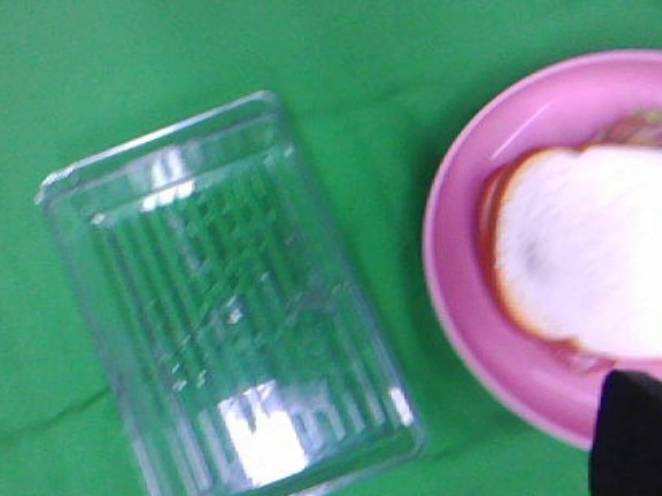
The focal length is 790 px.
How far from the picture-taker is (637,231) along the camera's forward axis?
380 mm

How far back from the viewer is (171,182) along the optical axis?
0.444 meters

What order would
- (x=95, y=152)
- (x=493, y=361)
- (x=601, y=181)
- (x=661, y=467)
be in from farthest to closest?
(x=95, y=152) → (x=493, y=361) → (x=601, y=181) → (x=661, y=467)

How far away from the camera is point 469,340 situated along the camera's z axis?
410 mm

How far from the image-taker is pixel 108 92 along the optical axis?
45.2 centimetres

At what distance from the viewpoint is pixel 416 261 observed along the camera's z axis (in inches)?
17.19

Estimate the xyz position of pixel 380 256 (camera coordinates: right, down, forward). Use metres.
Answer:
(0.027, 0.005, 0.438)

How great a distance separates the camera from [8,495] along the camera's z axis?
429mm

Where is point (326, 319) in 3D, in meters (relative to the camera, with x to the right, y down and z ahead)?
(-0.003, 0.039, 0.435)

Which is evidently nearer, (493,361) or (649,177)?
(649,177)

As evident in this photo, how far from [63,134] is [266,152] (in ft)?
0.392

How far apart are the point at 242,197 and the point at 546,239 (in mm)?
163

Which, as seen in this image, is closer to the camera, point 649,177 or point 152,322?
point 649,177

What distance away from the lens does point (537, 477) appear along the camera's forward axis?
0.422m

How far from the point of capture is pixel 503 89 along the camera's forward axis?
0.447 m

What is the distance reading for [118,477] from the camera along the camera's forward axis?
1.406 feet

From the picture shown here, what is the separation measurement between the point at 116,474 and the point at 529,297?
0.236 meters

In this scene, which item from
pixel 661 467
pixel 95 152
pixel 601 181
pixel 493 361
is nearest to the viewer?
pixel 661 467

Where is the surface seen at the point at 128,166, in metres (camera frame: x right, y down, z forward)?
(-0.115, -0.046, 0.442)

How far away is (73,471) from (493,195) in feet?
0.878

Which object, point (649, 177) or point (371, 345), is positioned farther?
point (371, 345)

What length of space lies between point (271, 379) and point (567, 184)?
0.182 m

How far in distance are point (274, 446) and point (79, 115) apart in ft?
0.715
